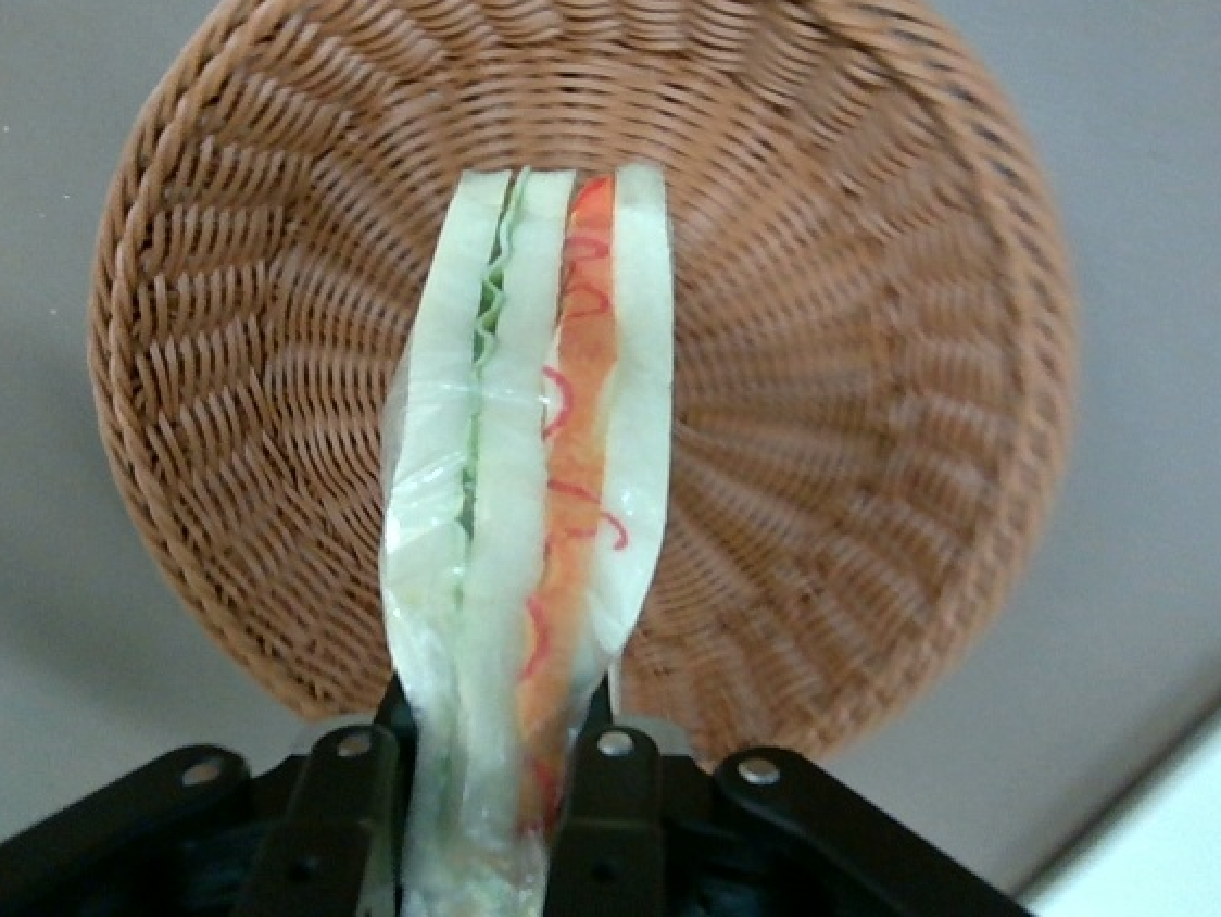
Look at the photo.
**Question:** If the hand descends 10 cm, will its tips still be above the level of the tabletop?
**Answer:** Yes

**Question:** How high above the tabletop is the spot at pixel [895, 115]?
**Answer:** 4.6 cm

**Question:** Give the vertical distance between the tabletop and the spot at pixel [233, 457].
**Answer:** 2.6 cm

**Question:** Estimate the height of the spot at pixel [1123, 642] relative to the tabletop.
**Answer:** 0.0 cm

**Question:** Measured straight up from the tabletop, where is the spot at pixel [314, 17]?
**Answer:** 4.8 cm

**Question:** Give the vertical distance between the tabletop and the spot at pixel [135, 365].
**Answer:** 4.8 cm

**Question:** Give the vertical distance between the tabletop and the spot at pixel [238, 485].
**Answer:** 2.9 cm

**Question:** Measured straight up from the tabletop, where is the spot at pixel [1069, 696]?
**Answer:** 0.0 cm

